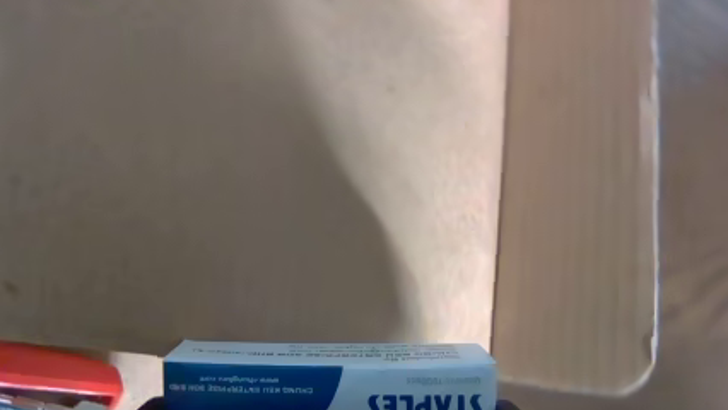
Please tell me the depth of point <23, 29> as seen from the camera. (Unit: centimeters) Approx. 17.2 cm.
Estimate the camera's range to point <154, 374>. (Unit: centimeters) Approx. 17.8 cm.
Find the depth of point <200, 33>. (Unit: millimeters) Approx. 205 mm.
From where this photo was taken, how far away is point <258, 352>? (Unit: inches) Approx. 3.4 in.
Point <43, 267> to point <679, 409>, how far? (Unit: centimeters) Approx. 36.7 cm.
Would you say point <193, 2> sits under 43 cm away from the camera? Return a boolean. True
